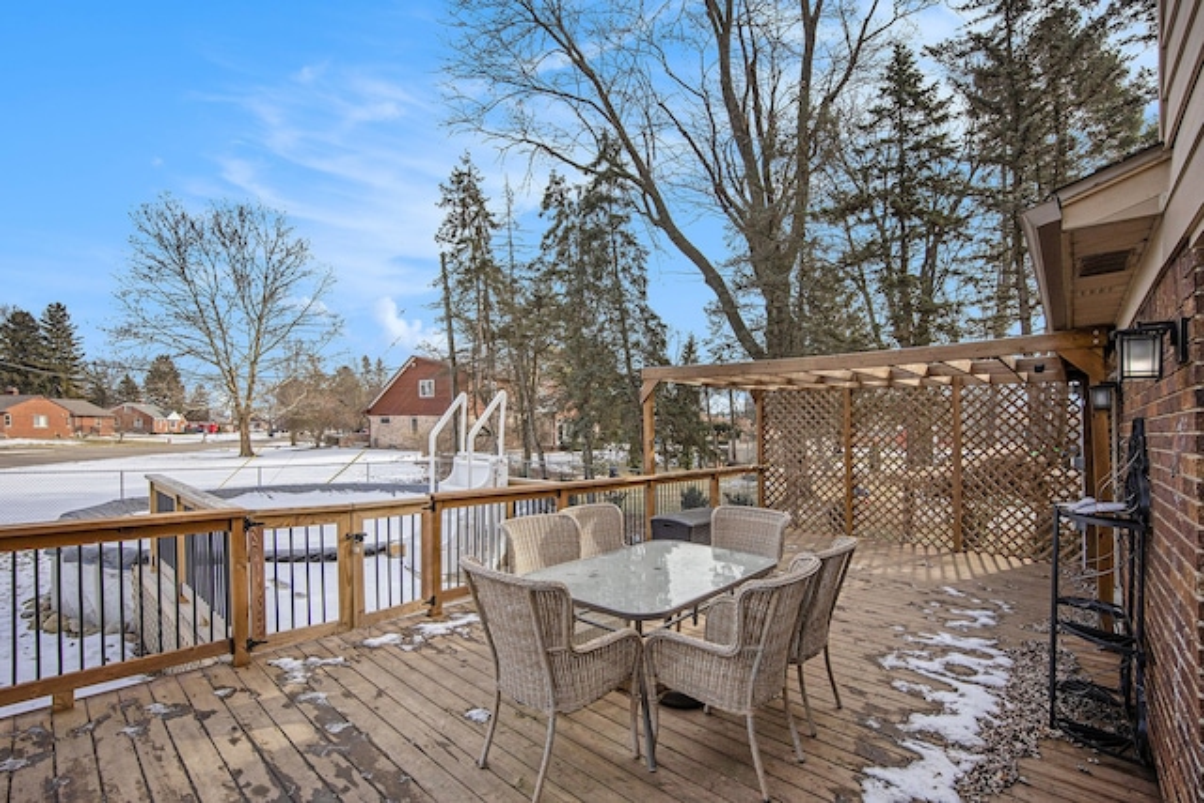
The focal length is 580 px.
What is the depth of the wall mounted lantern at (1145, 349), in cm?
214.5
